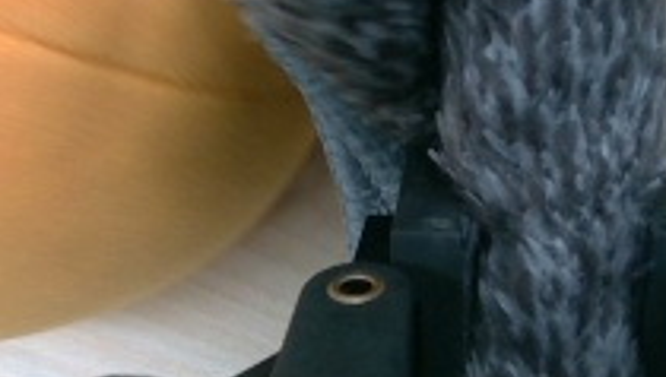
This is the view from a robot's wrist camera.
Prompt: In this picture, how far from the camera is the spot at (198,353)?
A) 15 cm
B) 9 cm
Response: A

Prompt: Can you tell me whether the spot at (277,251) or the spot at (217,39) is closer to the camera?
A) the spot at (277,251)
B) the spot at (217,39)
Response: B

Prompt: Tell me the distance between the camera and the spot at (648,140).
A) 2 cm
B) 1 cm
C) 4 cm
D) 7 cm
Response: D

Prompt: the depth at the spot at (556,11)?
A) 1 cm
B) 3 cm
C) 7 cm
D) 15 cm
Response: C

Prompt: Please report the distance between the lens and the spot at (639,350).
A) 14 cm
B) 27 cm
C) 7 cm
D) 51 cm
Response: C

